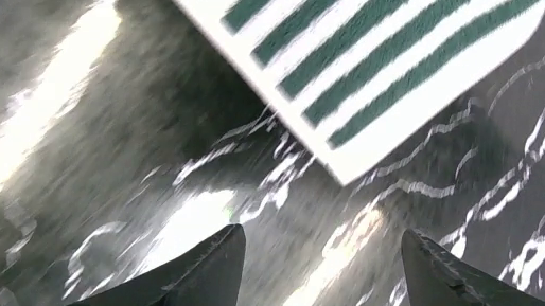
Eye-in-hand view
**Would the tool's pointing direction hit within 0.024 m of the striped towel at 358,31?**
No

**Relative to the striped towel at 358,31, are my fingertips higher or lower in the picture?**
Lower

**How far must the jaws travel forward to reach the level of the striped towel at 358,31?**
Approx. 0.071 m

